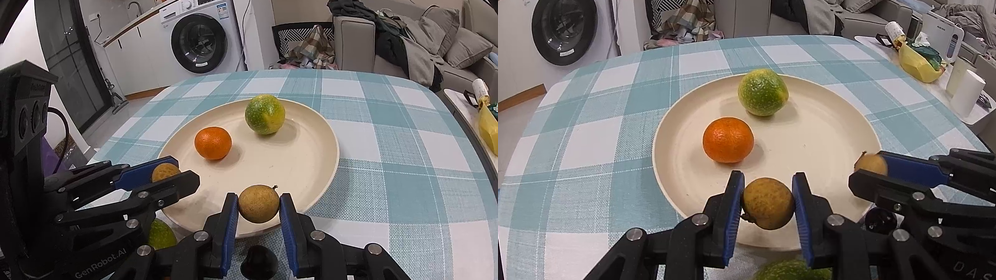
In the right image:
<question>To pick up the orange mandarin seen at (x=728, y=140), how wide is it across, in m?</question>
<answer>0.045 m.</answer>
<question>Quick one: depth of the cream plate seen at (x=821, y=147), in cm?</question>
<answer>22.1 cm.</answer>
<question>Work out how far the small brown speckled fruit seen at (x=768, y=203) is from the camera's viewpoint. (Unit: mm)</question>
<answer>96 mm.</answer>
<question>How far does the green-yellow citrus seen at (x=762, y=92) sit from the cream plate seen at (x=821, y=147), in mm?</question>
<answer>83 mm.</answer>
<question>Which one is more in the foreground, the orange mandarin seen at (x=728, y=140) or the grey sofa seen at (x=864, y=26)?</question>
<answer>The orange mandarin.</answer>
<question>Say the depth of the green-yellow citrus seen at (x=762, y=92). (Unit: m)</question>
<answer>0.227 m.</answer>
